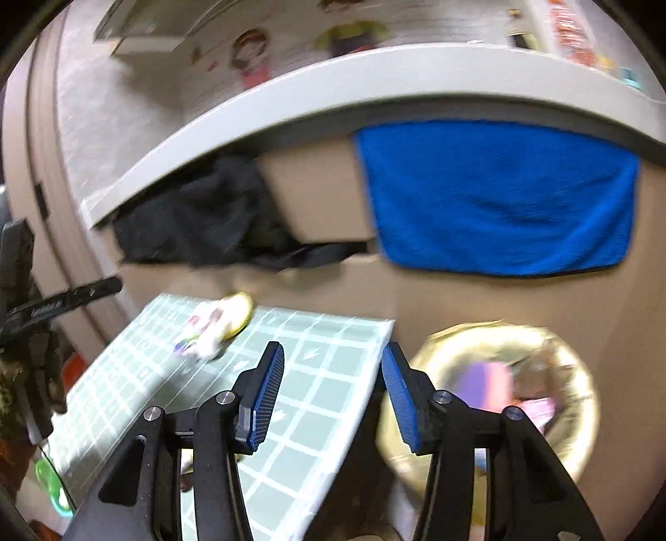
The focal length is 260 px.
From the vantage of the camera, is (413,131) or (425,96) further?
(413,131)

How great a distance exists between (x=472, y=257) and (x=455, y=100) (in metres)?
0.169

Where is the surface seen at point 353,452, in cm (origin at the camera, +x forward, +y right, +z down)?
(23.1, 2.4, 18.3)

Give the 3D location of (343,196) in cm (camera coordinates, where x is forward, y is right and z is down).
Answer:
(28.5, 1.4, -9.8)

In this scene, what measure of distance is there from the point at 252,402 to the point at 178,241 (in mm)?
405

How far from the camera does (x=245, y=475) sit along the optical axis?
0.198 metres

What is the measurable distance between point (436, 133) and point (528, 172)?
103mm

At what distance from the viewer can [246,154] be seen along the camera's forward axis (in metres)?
0.294

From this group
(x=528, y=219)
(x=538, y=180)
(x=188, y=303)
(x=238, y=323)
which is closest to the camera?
(x=538, y=180)

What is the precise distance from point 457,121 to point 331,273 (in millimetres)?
249

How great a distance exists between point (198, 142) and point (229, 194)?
0.093m

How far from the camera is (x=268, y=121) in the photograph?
0.238 metres

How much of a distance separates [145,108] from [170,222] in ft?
2.835

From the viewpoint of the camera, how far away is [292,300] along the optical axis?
1.347ft

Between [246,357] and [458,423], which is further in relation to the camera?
[246,357]

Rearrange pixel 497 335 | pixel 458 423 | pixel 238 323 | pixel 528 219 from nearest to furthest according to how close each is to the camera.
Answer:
pixel 458 423
pixel 528 219
pixel 497 335
pixel 238 323

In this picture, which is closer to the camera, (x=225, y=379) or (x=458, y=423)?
(x=458, y=423)

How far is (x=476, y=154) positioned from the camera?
196 millimetres

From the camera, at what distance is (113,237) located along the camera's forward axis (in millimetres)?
586

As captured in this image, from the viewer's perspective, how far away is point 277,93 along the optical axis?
21.5 centimetres

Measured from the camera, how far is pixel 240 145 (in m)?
0.289

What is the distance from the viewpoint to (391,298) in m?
0.338

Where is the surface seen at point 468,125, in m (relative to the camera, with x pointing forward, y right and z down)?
(0.186, 0.131, -0.149)
